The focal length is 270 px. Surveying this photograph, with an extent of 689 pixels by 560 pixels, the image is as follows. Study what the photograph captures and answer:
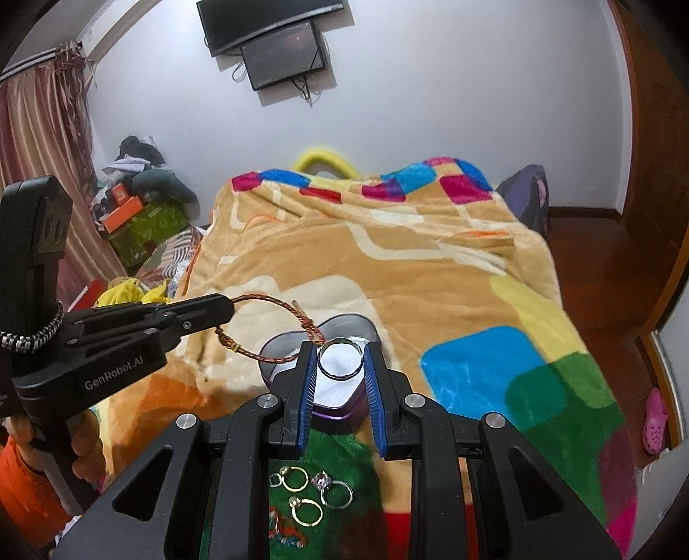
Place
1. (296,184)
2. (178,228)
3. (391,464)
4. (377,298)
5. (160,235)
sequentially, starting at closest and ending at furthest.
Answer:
(391,464)
(377,298)
(296,184)
(160,235)
(178,228)

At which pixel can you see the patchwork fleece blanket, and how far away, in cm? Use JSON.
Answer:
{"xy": [431, 275], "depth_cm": 28.3}

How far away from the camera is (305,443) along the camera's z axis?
70 mm

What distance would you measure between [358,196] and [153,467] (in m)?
0.68

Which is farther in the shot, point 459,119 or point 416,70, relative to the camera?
point 459,119

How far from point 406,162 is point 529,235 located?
40.64 inches

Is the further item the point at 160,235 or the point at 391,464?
the point at 160,235

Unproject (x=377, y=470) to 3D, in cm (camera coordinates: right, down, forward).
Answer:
(2.6, 11.7, 13.7)

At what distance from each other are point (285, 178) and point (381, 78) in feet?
2.69

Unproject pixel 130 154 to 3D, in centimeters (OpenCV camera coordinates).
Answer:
(-137.5, -87.9, 122.3)

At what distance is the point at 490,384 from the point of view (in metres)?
0.17

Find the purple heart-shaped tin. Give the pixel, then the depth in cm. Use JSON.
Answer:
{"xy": [340, 398], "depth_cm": 16.3}

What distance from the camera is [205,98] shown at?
3.652ft

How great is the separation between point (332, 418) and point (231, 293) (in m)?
0.24

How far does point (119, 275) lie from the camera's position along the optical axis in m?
1.42

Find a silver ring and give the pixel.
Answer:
(339, 364)

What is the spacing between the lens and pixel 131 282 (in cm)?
62.1

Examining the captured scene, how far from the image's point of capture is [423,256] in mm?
313

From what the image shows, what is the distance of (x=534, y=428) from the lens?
0.413 ft

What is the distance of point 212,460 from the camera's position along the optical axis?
0.06 metres
